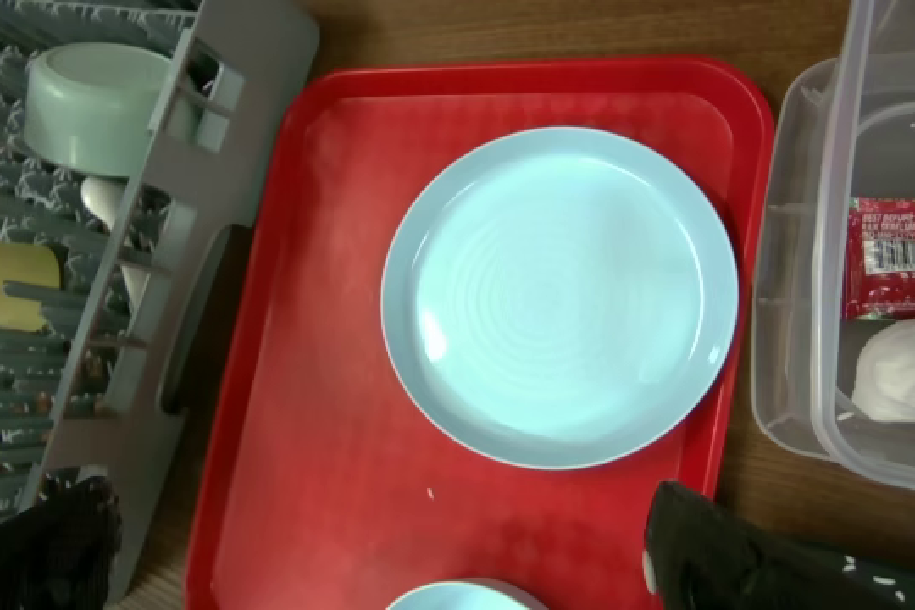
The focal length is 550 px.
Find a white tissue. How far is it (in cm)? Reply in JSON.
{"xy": [890, 397], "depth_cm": 21.7}
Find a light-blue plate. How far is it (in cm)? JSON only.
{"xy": [560, 288], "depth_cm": 30.6}
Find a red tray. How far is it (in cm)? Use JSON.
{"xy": [351, 510], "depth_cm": 34.4}
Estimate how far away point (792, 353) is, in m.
0.251
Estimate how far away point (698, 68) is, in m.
0.283
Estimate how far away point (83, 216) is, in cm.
46.7
